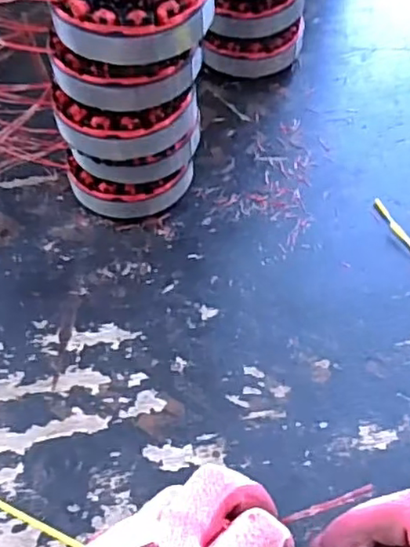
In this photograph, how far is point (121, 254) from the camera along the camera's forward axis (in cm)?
43.6

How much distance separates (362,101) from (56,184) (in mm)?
250

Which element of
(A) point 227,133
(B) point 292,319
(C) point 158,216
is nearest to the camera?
(B) point 292,319

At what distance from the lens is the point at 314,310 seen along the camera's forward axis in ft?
1.34

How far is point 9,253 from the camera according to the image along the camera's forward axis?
17.25 inches

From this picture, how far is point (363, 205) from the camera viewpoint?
0.45 metres

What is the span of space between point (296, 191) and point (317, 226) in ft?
0.11

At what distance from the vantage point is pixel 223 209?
454 millimetres

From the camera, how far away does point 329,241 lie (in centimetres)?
43.6

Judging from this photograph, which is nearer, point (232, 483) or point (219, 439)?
point (232, 483)

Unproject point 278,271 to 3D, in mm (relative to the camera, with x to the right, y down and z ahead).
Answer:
(50, -1, 424)

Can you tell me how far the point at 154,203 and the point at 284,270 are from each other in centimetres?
10.3

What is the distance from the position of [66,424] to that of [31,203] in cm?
17.3

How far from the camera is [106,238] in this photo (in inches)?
17.46

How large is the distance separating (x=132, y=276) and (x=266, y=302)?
92mm

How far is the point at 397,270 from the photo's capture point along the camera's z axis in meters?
0.42

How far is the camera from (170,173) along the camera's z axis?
0.43 meters

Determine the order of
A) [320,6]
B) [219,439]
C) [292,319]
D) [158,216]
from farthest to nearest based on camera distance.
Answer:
1. [320,6]
2. [158,216]
3. [292,319]
4. [219,439]

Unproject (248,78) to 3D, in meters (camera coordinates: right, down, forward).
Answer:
(0.036, -0.160, 0.528)

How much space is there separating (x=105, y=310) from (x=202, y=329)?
0.214ft

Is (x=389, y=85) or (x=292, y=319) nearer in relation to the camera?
(x=292, y=319)

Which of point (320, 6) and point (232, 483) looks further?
point (320, 6)

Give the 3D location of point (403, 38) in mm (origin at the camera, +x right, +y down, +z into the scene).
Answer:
(171, -202, 549)
